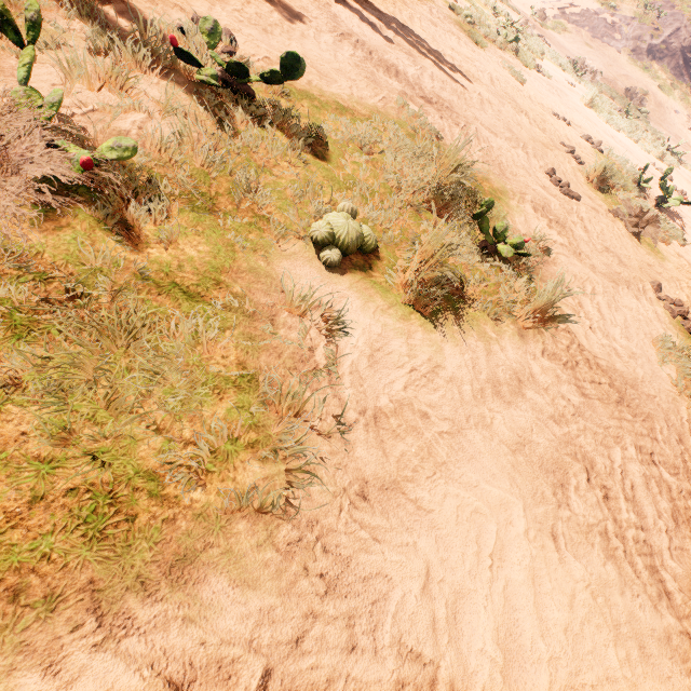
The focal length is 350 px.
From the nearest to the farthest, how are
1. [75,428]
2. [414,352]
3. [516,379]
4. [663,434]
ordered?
[75,428] → [414,352] → [516,379] → [663,434]

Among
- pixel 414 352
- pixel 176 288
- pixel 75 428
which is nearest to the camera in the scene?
pixel 75 428

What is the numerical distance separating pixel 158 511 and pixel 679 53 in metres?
36.6

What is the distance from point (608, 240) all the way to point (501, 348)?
3720 mm

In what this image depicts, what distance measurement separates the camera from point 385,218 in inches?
102

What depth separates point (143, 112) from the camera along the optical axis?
211 centimetres

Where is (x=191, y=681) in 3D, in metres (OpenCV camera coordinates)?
(-0.45, 0.98, 1.01)

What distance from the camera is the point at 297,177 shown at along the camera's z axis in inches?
97.2

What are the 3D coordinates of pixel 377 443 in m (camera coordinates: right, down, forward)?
(0.15, 0.47, 1.67)

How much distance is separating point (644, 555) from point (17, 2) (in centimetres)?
493

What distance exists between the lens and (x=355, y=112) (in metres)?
3.49

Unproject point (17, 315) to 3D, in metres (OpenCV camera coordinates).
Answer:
(-1.22, -0.11, 1.29)

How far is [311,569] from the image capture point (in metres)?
1.27

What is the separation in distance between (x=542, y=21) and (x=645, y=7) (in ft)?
28.8

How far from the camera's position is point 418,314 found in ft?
7.41

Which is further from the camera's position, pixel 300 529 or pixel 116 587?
pixel 300 529

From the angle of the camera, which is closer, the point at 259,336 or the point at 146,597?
the point at 146,597

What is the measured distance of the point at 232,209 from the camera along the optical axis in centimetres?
204

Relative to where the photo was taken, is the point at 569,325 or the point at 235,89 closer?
the point at 235,89

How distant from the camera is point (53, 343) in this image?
120cm

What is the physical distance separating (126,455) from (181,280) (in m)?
0.83

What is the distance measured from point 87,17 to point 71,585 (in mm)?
3354

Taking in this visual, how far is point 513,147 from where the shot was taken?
17.2ft
